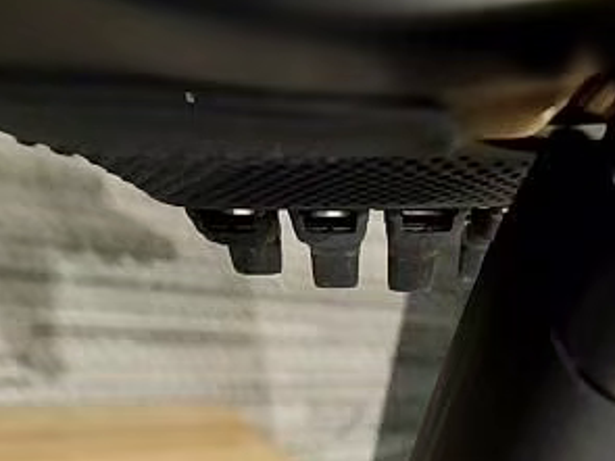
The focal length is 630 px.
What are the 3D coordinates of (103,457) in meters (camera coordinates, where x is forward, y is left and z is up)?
(0.425, 0.138, -0.155)

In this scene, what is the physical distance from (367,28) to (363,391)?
0.654 metres

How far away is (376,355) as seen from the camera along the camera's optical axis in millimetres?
674

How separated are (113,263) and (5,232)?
0.077 metres

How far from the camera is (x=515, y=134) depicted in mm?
61

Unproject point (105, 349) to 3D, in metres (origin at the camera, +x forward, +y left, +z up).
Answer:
(0.526, 0.164, -0.099)

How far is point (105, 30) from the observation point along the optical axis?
5.1 cm

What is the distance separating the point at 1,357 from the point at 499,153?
1.614ft

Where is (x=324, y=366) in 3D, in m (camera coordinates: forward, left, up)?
(0.639, -0.017, -0.142)

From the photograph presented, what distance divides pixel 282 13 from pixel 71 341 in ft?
1.672

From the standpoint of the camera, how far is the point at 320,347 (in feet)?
2.076

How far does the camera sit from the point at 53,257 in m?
0.501

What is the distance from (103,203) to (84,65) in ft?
1.585

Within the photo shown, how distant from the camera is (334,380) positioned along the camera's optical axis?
2.122ft

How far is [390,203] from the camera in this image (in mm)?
102

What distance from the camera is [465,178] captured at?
88 millimetres

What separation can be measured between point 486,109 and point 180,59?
2.5cm

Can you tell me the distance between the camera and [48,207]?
19.62 inches
